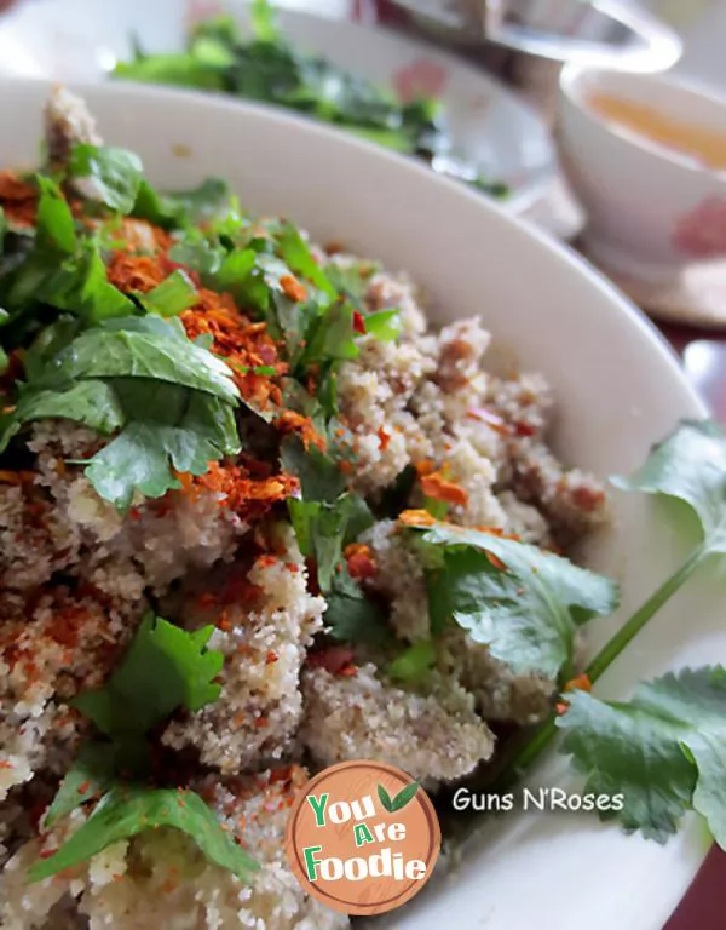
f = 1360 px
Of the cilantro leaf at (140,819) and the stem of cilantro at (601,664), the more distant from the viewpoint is the stem of cilantro.
